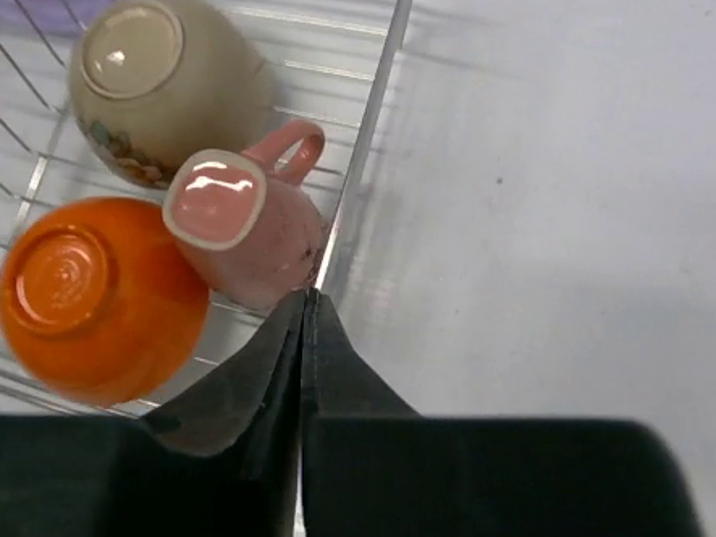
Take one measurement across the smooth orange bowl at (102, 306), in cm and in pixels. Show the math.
Real size ≈ 10.4 cm
Edge pixels: (48, 215), (151, 389)
Size in pixels = sqrt((151 - 48)^2 + (389 - 215)^2) = 202 px
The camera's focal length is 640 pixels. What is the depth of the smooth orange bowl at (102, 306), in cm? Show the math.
Distance from the camera = focal length * real size / size in pixels = 640 * 10.4 / 202 = 33.0 cm
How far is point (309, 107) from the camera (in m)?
0.399
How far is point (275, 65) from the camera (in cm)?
41.1
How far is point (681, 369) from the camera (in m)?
0.325
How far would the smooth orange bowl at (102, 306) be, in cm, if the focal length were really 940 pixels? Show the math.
Distance from the camera = focal length * real size / size in pixels = 940 * 10.4 / 202 = 48.4 cm
